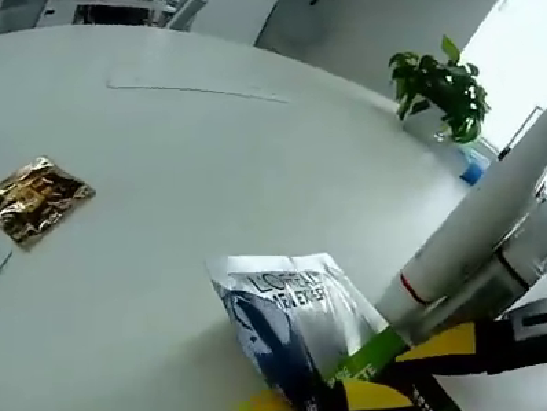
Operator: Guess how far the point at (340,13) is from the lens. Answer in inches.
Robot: I'd say 97.6 inches.
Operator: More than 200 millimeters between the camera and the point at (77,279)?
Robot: Nope.
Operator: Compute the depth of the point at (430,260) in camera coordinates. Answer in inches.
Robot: Estimated at 5.3 inches.
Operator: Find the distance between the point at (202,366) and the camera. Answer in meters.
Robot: I'd estimate 0.107 meters.
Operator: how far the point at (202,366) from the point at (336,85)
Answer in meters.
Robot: Roughly 0.955 meters in a straight line.
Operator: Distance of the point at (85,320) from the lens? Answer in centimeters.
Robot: The depth is 10.2 centimeters.
